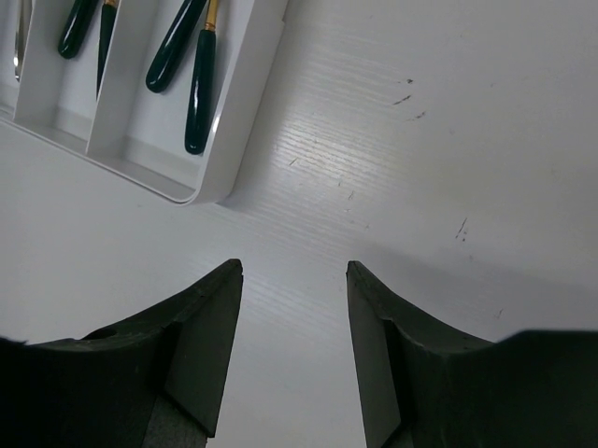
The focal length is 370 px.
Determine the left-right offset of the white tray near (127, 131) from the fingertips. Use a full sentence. The arm's lateral step to align the jaws with the white tray is 14.1cm left.
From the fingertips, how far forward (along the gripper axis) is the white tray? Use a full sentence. The gripper's remaining advance to be level with the white tray is 16.3cm.
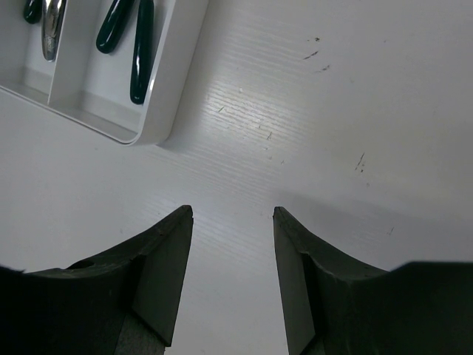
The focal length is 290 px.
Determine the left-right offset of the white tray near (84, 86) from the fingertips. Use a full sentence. The arm's lateral step to align the jaws with the white tray is 14.8cm left.
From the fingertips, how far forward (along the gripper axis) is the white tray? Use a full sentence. The gripper's remaining advance to be level with the white tray is 16.2cm.
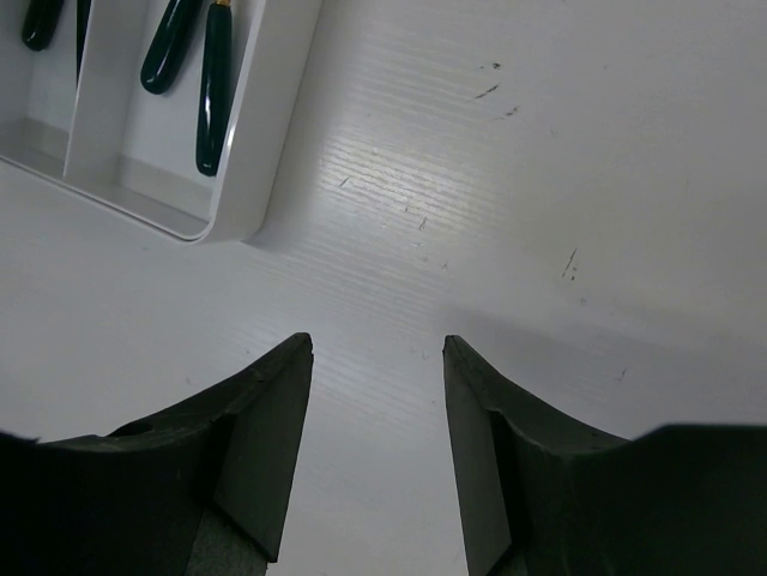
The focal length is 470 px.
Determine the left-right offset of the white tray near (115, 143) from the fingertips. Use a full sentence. The arm's lateral step to align the jaws with the white tray is 16.0cm left.
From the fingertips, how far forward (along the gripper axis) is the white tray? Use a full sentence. The gripper's remaining advance to be level with the white tray is 15.8cm.
